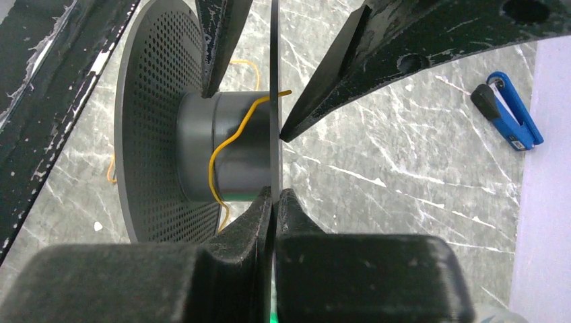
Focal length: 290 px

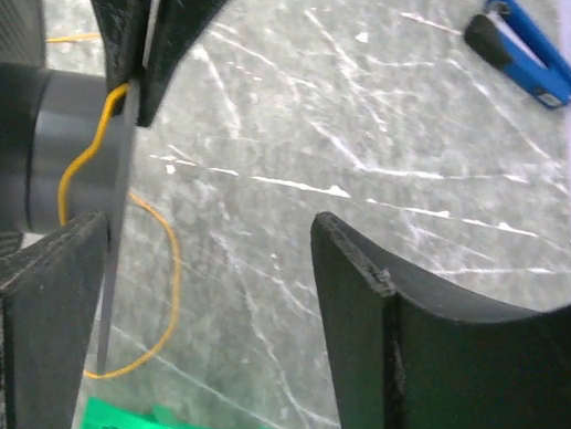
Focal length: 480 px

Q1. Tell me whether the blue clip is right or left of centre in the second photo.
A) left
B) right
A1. B

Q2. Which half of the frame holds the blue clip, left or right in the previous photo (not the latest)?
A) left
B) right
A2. B

